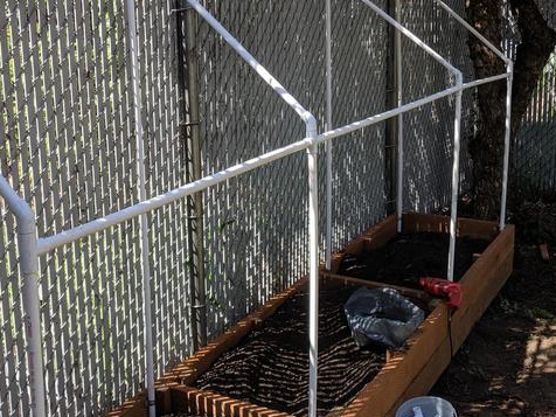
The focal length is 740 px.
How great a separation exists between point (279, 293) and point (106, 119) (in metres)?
2.22

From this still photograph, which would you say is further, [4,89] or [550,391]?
[550,391]

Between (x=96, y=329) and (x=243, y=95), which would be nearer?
(x=96, y=329)

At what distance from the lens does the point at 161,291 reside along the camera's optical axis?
3.90 meters

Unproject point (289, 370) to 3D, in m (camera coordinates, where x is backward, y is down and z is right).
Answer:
(-4.11, 0.88, 0.06)

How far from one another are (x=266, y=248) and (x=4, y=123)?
2.48 meters

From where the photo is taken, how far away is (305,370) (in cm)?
414

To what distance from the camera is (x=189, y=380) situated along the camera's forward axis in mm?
3849

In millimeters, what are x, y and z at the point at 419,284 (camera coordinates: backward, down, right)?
(-5248, 519, 969)

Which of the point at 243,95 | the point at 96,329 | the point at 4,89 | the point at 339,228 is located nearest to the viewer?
the point at 4,89

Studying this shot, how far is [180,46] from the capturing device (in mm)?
3840

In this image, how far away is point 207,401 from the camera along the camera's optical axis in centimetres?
362

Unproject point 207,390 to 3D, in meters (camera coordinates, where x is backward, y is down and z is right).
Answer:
(-3.75, 0.91, -0.36)

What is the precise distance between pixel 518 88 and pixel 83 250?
18.0ft

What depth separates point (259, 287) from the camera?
493 cm

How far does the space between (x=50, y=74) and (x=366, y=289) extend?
260 centimetres

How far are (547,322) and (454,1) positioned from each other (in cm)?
395

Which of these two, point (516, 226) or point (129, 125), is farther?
point (516, 226)

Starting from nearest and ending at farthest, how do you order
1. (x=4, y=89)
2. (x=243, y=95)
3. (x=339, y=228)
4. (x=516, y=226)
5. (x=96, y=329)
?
(x=4, y=89)
(x=96, y=329)
(x=243, y=95)
(x=339, y=228)
(x=516, y=226)

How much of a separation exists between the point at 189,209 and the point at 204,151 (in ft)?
1.13

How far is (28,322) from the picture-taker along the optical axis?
162cm

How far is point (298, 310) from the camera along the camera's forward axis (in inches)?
192

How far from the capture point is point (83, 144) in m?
3.22
